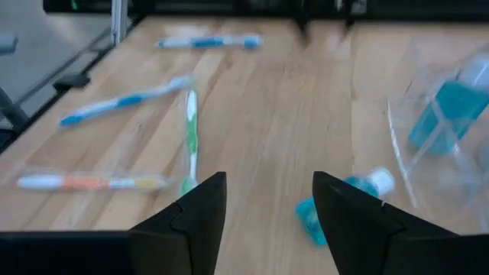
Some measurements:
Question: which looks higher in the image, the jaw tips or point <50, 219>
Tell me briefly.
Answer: The jaw tips are higher in the image.

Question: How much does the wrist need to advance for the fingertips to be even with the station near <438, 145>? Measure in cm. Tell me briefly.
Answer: Around 13.1 centimeters forward.

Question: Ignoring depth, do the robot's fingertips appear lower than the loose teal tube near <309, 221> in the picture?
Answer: Nope.

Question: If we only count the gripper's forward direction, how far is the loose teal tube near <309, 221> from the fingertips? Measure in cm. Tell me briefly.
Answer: 7.2 centimeters in the pointing direction.

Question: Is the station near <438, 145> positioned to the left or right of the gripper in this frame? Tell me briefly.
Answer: Right, judging by the image.

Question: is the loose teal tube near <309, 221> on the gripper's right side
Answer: Yep

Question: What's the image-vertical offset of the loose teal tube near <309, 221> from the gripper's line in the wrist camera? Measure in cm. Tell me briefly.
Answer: 8.0 centimeters down in the wrist view.

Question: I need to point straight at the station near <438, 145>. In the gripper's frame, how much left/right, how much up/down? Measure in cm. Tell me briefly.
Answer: It's 18.2 centimeters right and 3.6 centimeters down.

